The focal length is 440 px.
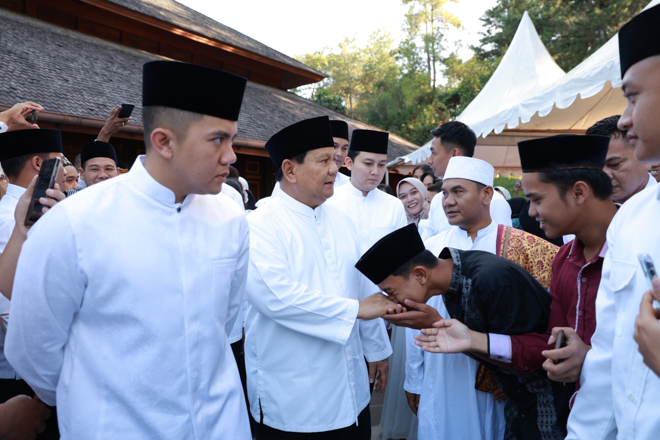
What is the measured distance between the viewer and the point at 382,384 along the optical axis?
2.78 m

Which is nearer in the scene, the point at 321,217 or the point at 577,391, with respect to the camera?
the point at 577,391

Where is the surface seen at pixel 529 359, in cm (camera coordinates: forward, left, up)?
(204, -94, -65)

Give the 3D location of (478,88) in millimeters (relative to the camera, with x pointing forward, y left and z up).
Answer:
(24312, -8296, 7361)

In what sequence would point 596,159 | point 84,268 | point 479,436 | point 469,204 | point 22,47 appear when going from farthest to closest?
1. point 22,47
2. point 469,204
3. point 479,436
4. point 596,159
5. point 84,268

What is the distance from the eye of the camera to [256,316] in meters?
2.52

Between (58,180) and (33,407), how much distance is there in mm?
1031

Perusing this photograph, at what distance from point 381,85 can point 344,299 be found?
3356 cm

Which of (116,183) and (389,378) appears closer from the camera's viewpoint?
(116,183)

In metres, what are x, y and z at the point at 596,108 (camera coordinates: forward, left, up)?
(7.06, -4.33, 1.80)

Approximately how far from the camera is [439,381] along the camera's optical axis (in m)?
2.71

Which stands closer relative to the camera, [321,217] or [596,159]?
[596,159]

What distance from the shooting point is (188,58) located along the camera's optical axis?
40.4 ft

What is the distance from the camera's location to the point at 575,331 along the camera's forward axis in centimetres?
187

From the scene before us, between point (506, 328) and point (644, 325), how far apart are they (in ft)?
3.63

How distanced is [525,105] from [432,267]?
4.90 m

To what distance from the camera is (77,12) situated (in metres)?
10.3

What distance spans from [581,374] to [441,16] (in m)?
36.6

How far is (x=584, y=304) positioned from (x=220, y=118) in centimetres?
173

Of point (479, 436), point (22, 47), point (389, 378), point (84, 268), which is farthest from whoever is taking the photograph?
point (22, 47)

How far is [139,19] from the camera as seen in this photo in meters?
10.9

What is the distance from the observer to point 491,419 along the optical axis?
2.57m

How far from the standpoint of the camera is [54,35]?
9.52 meters
